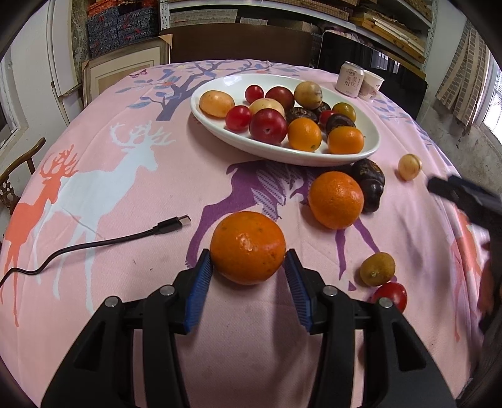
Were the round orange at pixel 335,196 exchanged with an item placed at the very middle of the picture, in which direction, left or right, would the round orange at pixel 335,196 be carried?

Left

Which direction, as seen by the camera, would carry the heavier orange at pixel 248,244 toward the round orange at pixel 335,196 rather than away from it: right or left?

Right

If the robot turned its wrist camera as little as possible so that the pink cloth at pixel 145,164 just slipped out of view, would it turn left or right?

Right

